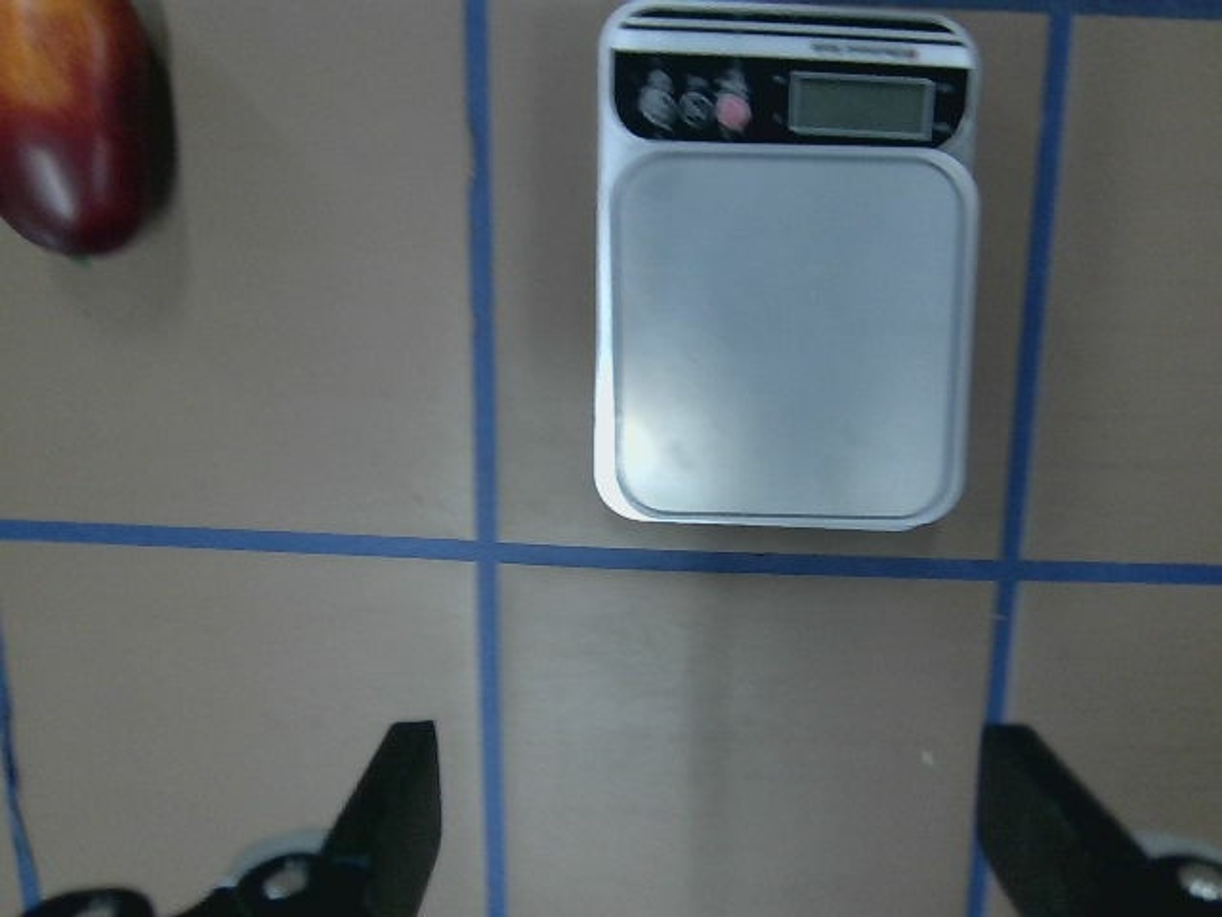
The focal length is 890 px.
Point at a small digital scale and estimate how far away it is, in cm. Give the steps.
Position in the image: (787, 190)
Edge pixels: (599, 262), (975, 268)
Size in the image = √((975 − 599)² + (268 − 262)²) = 376 px
True size ≈ 14.9 cm
Depth = focal length × true size / size in the image = 890 × 14.9 / 376 = 35.3 cm
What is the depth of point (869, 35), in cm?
33.9
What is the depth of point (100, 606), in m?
0.421
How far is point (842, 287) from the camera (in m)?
0.358
